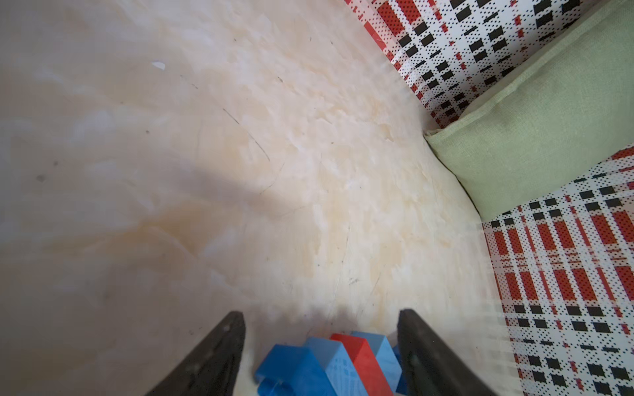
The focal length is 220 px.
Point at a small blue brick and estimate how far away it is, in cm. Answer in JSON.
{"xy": [289, 374], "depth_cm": 11.5}
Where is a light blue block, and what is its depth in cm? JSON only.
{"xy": [329, 351], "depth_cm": 13.6}
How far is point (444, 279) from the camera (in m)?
0.352
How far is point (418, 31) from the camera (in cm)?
44.9
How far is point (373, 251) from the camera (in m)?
0.242
